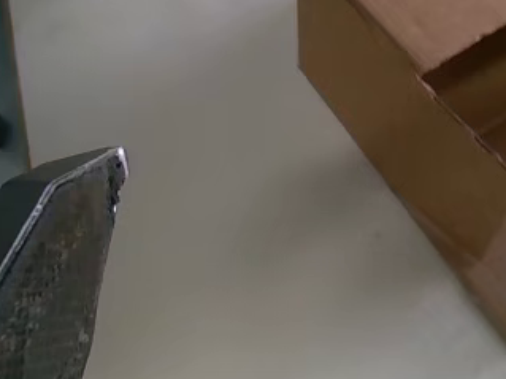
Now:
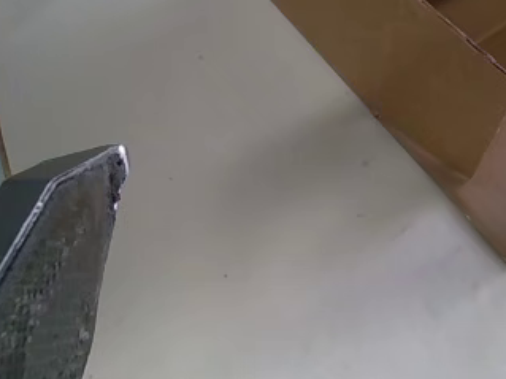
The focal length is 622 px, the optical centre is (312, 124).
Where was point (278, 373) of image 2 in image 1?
out of view
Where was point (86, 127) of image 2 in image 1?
hidden
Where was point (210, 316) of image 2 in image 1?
out of view
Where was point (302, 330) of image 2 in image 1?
out of view
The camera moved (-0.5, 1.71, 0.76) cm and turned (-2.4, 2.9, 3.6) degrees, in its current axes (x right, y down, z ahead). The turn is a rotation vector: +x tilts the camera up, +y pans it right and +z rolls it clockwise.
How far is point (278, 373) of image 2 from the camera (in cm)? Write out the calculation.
Same point in image 1: out of view, so can't triangulate
Depth by eye ≈ 18.4 cm
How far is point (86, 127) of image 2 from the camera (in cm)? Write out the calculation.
Same point in image 1: hidden, so can't triangulate
Depth by eye ≈ 23.0 cm
